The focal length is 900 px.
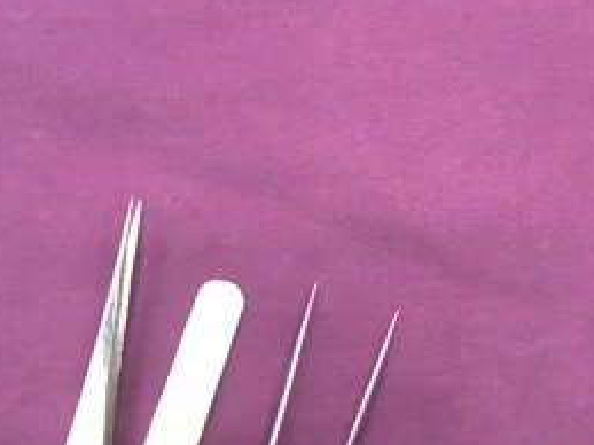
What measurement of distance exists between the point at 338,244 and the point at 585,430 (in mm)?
63

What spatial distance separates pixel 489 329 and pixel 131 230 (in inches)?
2.94

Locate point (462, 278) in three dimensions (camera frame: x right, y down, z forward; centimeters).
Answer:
(3.4, 1.1, 18.0)

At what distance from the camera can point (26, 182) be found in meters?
0.19

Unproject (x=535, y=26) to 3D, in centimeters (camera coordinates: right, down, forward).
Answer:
(4.9, -4.0, 18.7)

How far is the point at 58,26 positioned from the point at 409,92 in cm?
7.2

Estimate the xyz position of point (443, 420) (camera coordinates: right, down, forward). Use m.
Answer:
(0.030, 0.040, 0.176)

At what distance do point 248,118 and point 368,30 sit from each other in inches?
1.19

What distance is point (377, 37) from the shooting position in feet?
0.62

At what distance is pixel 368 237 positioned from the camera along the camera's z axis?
18.2 centimetres

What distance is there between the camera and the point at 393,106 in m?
0.19

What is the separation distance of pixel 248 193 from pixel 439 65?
0.05m

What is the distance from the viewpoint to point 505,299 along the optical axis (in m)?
0.18

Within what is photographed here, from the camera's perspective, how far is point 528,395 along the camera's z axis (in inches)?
6.95

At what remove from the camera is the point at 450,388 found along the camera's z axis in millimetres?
177

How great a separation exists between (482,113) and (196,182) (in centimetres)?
6.0

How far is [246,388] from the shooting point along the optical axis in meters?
0.18

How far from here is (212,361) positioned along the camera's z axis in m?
0.18
